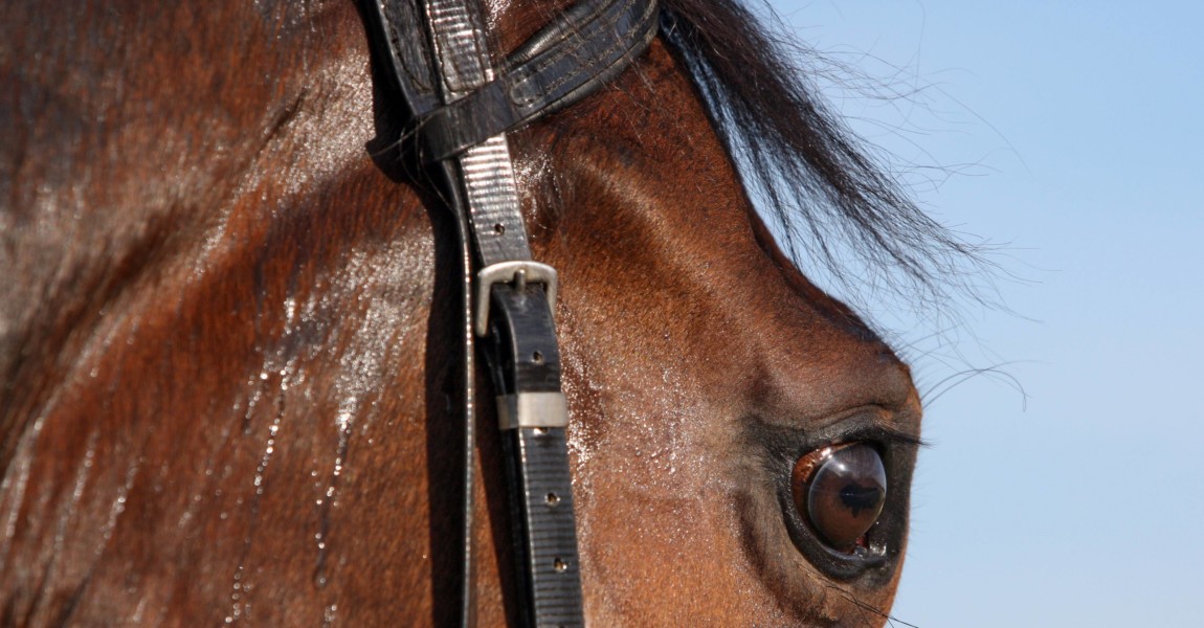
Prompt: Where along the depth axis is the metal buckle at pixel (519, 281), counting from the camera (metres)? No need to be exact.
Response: Approx. 0.59 metres.

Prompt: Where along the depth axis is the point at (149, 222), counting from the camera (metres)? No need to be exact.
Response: Approx. 0.56 metres.

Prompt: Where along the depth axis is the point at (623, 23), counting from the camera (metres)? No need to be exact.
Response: Approx. 0.65 metres.

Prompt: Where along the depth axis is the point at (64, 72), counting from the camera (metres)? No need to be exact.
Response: Approx. 0.55 metres.

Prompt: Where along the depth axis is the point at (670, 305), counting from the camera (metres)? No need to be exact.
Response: Approx. 0.63 metres.

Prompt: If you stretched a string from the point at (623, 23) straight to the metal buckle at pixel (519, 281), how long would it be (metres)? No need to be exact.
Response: Approx. 0.11 metres.

